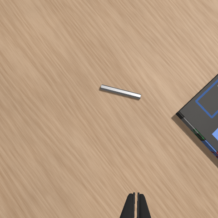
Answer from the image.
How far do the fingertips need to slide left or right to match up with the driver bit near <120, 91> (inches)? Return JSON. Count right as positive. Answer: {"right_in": -0.6}
